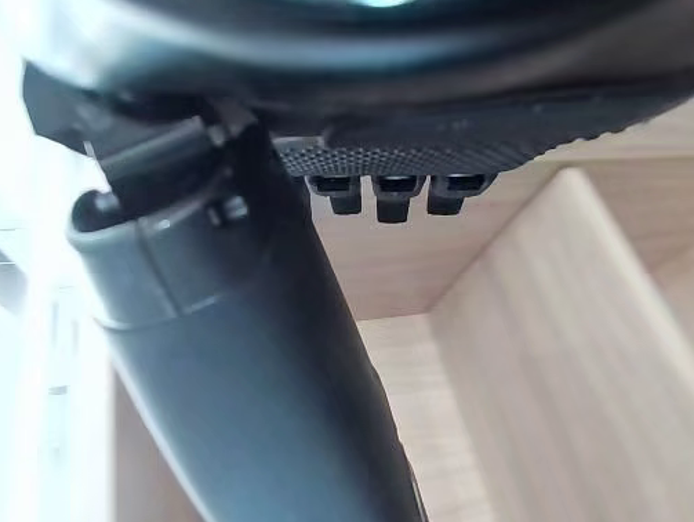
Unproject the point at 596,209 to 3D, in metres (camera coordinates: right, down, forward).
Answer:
(0.171, -0.035, 0.288)

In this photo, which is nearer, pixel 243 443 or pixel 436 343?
pixel 243 443

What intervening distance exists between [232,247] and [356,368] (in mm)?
28

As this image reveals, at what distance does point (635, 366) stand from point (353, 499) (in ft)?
0.888

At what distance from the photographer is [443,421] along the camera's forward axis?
19.76 inches

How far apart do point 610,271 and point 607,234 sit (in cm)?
2.5

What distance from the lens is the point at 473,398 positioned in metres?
0.480

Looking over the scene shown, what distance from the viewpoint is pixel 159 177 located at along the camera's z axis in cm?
5.1

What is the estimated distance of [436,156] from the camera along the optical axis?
7.1 cm

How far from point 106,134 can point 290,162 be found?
0.030 metres

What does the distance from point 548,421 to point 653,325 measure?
14.9 cm

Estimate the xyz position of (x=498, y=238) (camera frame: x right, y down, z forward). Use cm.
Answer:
(14.7, -2.1, 40.2)

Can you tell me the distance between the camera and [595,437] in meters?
0.314

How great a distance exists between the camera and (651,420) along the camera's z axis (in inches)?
10.20

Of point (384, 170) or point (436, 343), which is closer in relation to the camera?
point (384, 170)

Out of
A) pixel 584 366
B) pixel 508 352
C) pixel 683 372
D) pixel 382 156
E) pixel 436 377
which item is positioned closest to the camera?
pixel 382 156

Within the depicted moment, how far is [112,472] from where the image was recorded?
183 mm

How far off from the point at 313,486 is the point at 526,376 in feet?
1.218

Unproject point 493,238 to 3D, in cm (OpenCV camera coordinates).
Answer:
(14.2, -2.1, 40.6)

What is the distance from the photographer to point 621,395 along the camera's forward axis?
28.1 centimetres

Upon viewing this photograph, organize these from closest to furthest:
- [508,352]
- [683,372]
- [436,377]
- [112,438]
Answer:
[112,438]
[683,372]
[508,352]
[436,377]

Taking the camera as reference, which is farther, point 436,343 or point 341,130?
point 436,343

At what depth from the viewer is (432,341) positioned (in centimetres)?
54.2
